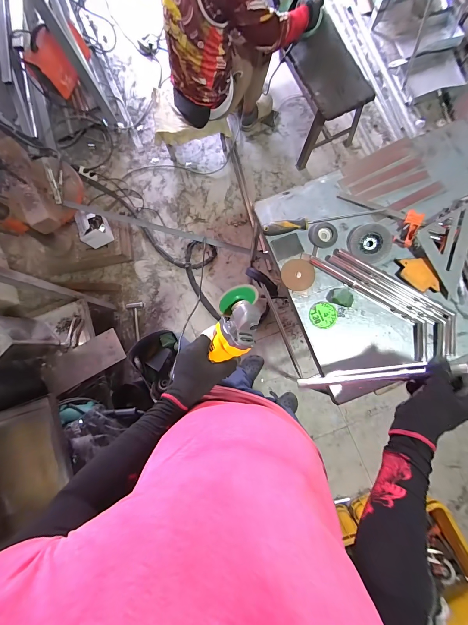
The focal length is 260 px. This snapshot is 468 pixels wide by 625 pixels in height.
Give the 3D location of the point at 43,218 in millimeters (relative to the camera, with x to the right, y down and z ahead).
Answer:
(-781, -384, 1076)

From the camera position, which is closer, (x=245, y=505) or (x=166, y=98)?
(x=245, y=505)

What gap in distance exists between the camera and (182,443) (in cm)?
39.7

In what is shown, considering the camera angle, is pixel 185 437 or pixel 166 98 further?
pixel 166 98

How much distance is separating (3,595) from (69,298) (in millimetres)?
1240

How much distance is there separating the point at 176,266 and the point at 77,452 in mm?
1071

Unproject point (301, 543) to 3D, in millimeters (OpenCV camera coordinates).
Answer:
(62, 211, 241)

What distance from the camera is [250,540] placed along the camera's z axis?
0.22 metres

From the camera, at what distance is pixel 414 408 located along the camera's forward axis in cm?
45.8

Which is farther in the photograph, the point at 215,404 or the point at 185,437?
the point at 215,404

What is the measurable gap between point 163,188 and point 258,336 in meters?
1.14

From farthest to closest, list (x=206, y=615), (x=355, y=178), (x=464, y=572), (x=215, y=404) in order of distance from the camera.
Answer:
(x=464, y=572), (x=355, y=178), (x=215, y=404), (x=206, y=615)

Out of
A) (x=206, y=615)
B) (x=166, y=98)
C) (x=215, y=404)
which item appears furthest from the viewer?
(x=166, y=98)

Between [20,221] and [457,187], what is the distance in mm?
1643

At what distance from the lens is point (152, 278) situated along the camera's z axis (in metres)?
1.66

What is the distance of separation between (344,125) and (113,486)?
2.05 meters

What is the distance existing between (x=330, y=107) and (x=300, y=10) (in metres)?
0.38

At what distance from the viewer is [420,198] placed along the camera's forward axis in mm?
669

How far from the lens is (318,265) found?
0.66 m

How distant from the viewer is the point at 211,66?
3.839ft

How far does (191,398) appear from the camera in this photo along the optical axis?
0.52m

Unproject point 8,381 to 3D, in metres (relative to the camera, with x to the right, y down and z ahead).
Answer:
(-0.893, 0.272, 1.040)

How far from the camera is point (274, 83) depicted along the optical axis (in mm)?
1829
